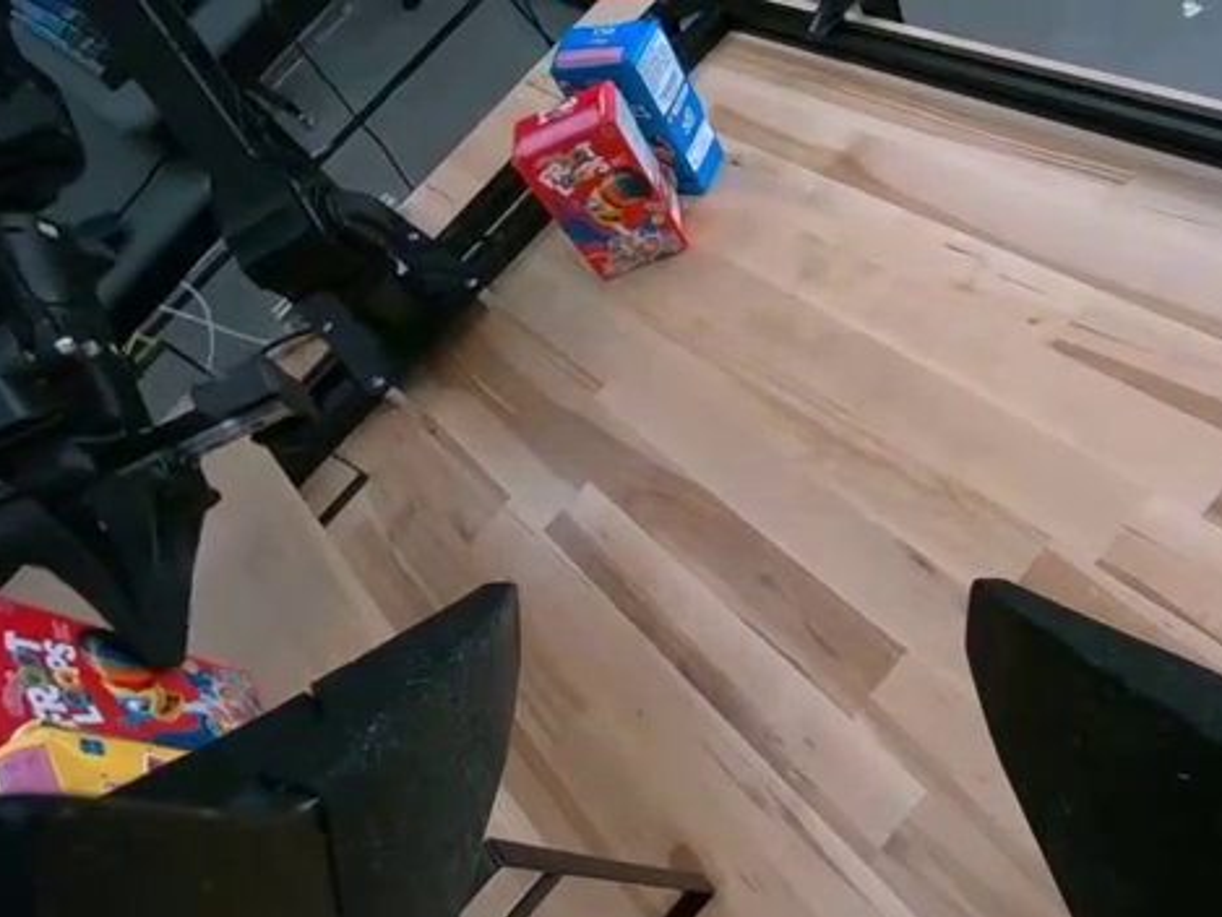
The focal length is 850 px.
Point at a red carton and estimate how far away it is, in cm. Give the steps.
Pixel: (584, 157)
Opposite edges: (556, 109), (642, 264)
Apparent size = √((642 - 556)² + (264 - 109)²) = 177 px
Actual size ≈ 12.5 cm
Depth = focal length × actual size / apparent size = 850 × 12.5 / 177 = 60.0 cm
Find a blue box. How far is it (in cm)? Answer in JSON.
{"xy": [618, 53], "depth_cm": 54.7}
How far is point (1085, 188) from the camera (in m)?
0.500
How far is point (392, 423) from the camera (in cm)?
67.3
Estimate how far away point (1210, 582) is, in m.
0.380
